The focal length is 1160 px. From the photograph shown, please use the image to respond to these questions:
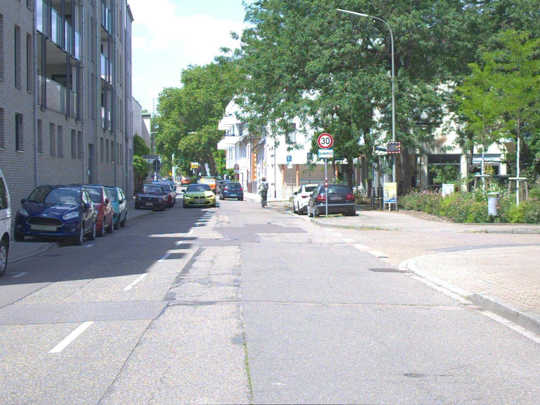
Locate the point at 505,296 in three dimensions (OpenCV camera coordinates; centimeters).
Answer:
(297, 118, 1457)

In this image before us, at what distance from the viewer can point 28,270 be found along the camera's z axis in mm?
20761

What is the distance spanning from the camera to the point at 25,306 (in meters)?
14.6

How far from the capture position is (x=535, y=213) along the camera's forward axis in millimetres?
36534

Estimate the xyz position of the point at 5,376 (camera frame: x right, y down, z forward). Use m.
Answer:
(-2.11, 1.38, 9.23)

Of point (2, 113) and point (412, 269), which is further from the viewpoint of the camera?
point (2, 113)

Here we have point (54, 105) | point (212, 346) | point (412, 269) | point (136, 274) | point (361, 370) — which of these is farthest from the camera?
point (54, 105)

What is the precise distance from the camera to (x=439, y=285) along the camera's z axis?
692 inches

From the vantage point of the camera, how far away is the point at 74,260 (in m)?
23.5

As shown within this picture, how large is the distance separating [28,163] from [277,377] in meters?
30.5

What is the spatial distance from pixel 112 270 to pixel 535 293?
26.6 ft

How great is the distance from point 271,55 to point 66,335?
148 ft

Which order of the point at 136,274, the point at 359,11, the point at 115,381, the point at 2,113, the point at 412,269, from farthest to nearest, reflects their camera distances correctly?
the point at 359,11, the point at 2,113, the point at 412,269, the point at 136,274, the point at 115,381

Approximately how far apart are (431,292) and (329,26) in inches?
1505

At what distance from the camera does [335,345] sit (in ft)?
35.5

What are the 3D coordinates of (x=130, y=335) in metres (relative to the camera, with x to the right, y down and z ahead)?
(-1.40, 1.32, 11.63)

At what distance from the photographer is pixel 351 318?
13.0 m

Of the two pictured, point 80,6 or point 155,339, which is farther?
point 80,6

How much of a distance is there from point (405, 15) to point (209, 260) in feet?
101

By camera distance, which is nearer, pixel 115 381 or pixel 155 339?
pixel 115 381

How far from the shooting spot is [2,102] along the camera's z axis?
34317 millimetres

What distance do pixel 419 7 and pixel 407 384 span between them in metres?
45.5

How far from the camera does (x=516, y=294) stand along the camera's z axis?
15.7 meters
